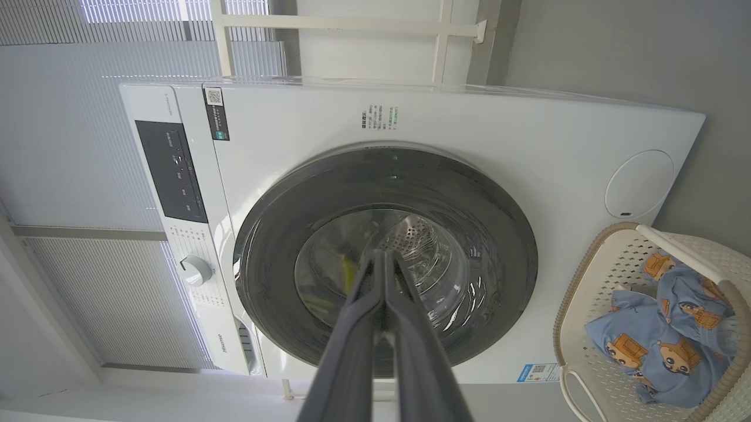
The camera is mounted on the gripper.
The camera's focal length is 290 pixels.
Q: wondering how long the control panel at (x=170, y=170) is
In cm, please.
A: I'd put the control panel at (x=170, y=170) at 14.6 cm.
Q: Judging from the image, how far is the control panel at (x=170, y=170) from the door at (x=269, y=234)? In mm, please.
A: Close to 171 mm.
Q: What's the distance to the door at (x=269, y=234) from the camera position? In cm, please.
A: The door at (x=269, y=234) sits about 40.2 cm away.
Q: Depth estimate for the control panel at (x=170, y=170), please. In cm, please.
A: Estimated at 40.7 cm.
